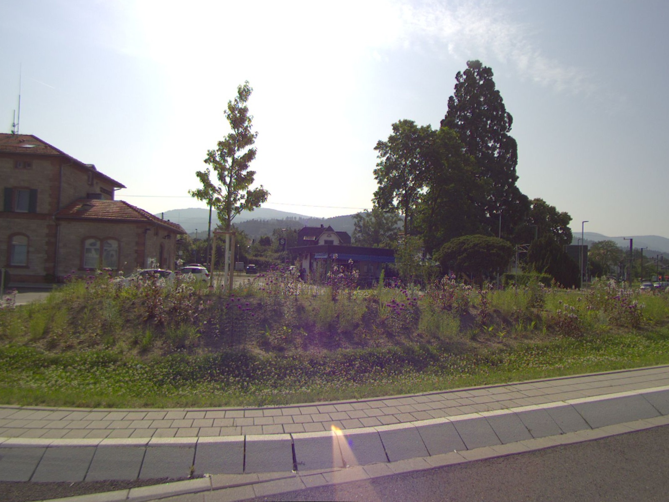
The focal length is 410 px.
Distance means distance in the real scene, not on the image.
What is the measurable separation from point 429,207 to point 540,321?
124 ft

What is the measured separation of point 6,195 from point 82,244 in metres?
5.84

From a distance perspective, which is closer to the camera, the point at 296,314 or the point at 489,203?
the point at 296,314

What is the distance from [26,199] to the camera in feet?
90.0

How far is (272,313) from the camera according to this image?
7.11 meters

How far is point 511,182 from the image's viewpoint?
53994mm

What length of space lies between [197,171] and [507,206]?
4761 cm

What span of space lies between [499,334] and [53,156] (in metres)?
31.4

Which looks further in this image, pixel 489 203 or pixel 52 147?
pixel 489 203

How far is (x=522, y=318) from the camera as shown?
28.8ft

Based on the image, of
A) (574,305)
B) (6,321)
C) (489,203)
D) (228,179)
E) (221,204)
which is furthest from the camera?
(489,203)

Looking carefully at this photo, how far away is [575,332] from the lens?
8003mm

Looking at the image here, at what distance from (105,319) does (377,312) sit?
4717 millimetres

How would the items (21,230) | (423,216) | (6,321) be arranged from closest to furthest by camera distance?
(6,321)
(21,230)
(423,216)

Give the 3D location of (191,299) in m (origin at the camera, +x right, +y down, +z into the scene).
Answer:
(-2.59, 0.85, 7.32)

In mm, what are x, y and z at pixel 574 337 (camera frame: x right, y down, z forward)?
(4443, 1543, 7897)

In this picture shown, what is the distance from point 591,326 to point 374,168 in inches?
1475

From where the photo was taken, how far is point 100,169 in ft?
120

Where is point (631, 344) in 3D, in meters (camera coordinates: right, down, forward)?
(5.35, 1.63, 7.74)

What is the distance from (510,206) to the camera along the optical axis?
184ft

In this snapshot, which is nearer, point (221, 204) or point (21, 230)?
point (221, 204)

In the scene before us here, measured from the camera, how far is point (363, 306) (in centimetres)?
772

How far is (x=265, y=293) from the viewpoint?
7639 mm
